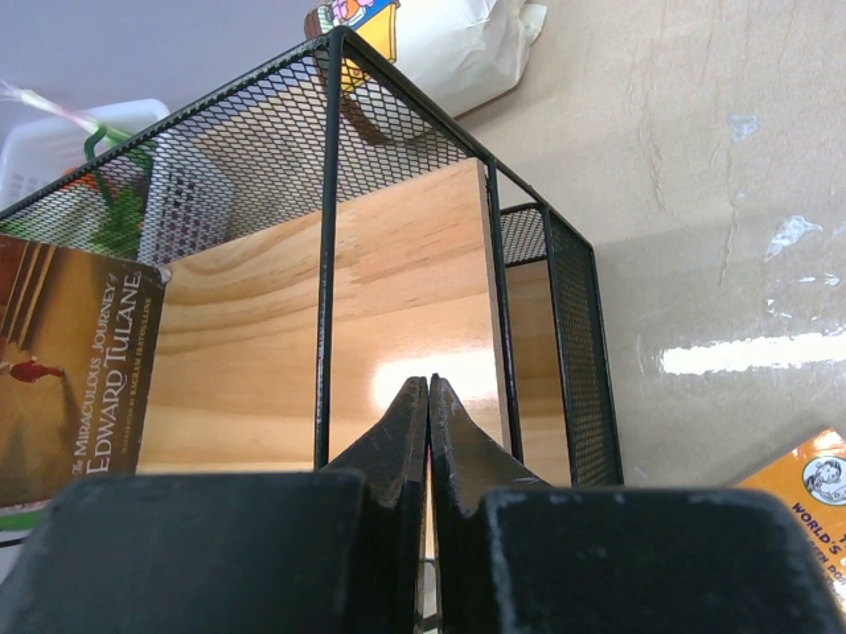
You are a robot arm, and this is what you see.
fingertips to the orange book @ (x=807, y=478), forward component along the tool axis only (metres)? The approach-axis offset between the TCP and the orange book @ (x=807, y=478) is 0.022 m.
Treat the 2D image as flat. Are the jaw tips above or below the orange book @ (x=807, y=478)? In the 2D image, the jaw tips are above the orange book @ (x=807, y=478).
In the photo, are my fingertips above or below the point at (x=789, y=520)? The fingertips appear above the point at (x=789, y=520) in the photo.
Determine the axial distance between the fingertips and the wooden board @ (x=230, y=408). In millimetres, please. The approach-axis offset between the TCP and the wooden board @ (x=230, y=408) is 52 mm.
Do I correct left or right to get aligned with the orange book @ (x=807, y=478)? Horizontally, the orange book @ (x=807, y=478) is offset from the gripper to the right.
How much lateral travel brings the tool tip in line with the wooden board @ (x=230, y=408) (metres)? Measured left/right from the fingertips, the wooden board @ (x=230, y=408) sits 0.100 m to the left.
